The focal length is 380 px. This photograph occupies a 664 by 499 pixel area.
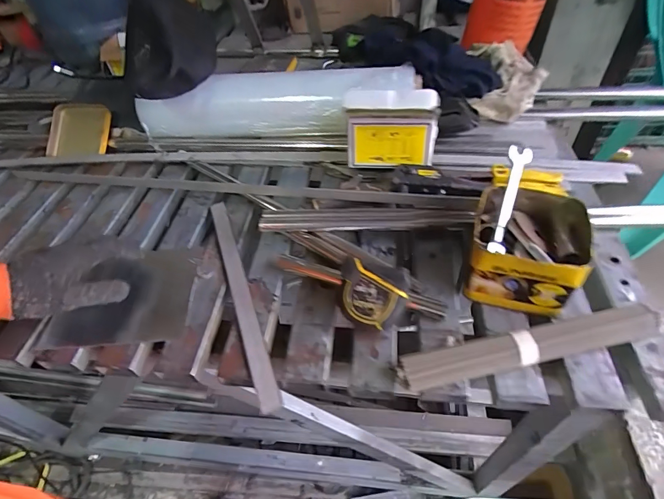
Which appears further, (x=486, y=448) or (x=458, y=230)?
(x=486, y=448)

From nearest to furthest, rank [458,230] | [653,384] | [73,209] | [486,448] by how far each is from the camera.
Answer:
[653,384] → [458,230] → [73,209] → [486,448]

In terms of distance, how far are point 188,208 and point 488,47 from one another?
0.69 meters

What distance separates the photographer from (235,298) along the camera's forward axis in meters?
0.49

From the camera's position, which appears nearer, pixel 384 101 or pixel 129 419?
pixel 384 101

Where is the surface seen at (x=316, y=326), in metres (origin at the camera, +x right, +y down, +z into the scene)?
(-0.018, 0.094, 0.462)

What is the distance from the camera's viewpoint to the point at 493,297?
17.96 inches

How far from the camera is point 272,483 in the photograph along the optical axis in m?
1.12

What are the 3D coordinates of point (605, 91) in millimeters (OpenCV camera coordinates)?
(542, -313, 751)

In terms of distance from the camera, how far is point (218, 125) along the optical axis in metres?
0.71

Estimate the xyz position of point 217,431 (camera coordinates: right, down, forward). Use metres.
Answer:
(-0.319, 0.504, 1.050)

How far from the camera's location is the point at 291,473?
3.293 feet

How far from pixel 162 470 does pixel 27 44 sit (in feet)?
4.46

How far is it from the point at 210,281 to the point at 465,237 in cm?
36.4

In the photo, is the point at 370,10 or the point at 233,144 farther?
the point at 370,10

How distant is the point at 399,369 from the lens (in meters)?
0.39

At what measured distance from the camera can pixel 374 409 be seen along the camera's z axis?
42.51 inches

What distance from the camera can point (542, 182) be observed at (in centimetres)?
56.7

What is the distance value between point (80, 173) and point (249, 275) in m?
0.43

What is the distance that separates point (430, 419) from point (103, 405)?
0.81 meters

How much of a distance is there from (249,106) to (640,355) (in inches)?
26.79

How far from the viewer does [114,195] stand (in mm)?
666

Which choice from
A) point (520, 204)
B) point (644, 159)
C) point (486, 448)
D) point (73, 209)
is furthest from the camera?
point (644, 159)
